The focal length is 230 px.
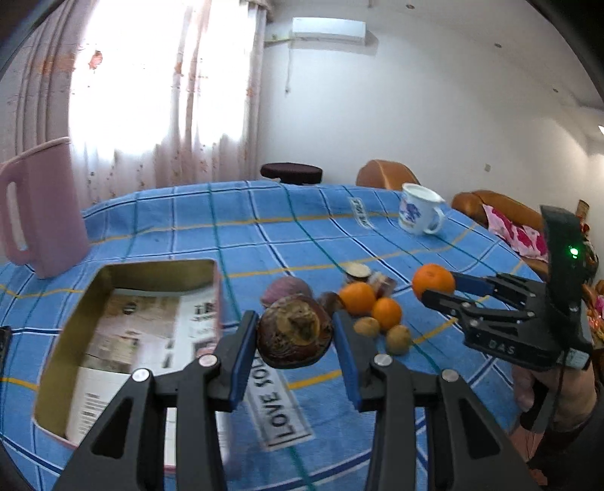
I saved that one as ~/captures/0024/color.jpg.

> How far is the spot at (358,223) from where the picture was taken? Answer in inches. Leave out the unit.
18.8
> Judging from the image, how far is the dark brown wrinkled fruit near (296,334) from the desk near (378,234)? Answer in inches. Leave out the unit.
15.3
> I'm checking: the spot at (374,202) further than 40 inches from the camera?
no
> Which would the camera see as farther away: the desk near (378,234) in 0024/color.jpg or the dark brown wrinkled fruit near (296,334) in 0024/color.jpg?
desk
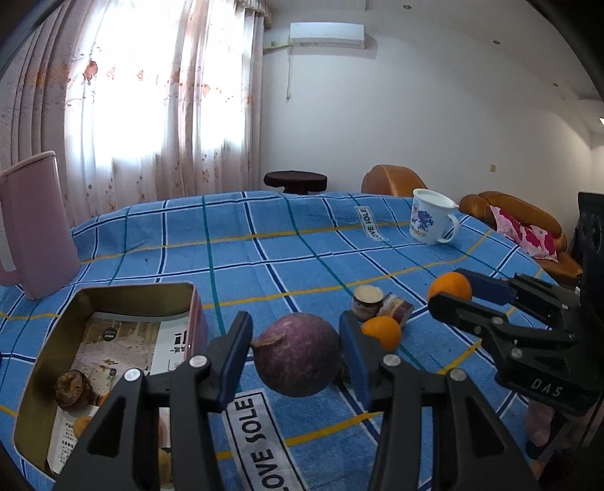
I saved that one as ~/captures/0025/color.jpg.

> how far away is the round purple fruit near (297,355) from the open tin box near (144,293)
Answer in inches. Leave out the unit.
6.9
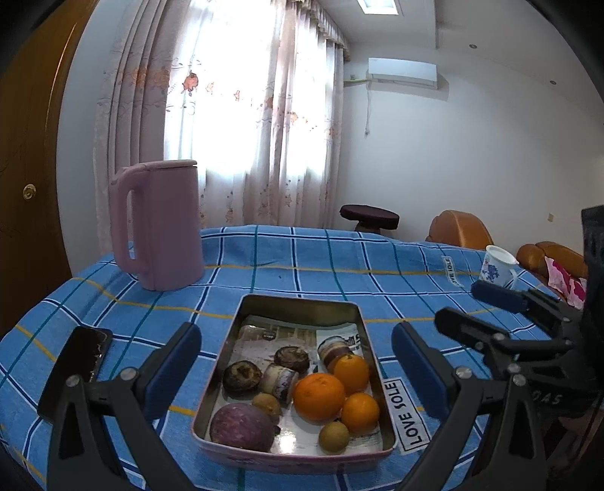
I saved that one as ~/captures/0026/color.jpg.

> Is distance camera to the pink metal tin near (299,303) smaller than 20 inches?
yes
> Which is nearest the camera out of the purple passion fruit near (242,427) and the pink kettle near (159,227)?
purple passion fruit
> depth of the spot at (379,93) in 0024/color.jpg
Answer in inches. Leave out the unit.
74.6
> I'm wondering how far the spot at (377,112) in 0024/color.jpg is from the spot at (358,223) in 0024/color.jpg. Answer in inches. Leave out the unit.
89.4
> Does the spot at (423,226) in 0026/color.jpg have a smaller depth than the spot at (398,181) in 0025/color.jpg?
no
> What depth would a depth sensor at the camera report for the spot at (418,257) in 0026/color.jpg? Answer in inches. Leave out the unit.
19.1
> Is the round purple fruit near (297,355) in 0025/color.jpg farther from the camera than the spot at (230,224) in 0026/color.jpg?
no
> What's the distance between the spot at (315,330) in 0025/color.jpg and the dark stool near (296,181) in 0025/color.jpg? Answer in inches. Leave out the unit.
79.0
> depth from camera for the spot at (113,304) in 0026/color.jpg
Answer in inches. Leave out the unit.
11.0
